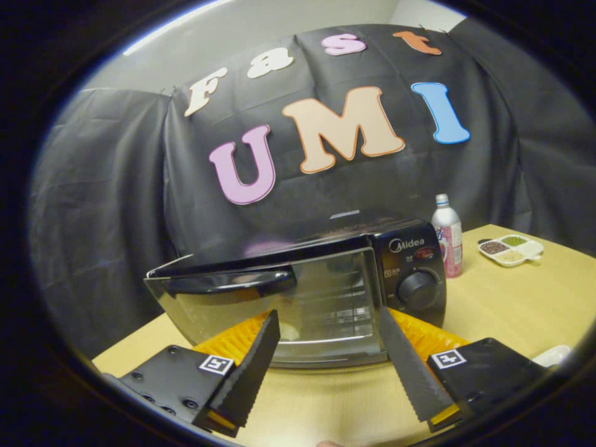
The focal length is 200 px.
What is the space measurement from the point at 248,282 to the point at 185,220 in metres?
0.89

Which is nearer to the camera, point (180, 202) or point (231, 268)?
point (231, 268)

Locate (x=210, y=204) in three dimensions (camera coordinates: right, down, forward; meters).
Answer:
(-0.380, -0.095, 0.817)

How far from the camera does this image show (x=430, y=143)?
51.7 centimetres

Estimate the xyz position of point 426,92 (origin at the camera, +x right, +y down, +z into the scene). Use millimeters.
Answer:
(428, -556, 467)

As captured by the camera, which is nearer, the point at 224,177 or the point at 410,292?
the point at 410,292

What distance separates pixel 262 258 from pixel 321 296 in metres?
0.06

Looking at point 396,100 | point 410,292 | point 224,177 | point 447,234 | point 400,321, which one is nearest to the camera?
point 400,321

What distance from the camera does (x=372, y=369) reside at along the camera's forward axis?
0.18 meters

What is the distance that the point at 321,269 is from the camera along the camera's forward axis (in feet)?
0.51

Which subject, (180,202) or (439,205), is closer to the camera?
(439,205)

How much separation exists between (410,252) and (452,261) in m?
0.32

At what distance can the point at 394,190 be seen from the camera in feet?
1.92

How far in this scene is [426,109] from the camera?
487 mm

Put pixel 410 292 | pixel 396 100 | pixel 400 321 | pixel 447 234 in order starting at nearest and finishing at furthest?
pixel 400 321
pixel 410 292
pixel 447 234
pixel 396 100

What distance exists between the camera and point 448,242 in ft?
1.10

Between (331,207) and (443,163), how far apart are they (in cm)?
42.4

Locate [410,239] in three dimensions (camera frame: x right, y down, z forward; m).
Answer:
(0.082, 0.013, 0.132)

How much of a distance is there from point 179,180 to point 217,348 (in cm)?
98.0

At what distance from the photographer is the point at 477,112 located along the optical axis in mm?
418

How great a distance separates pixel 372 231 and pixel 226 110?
0.89m

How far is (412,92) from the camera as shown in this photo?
0.48 metres

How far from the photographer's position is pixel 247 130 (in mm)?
697
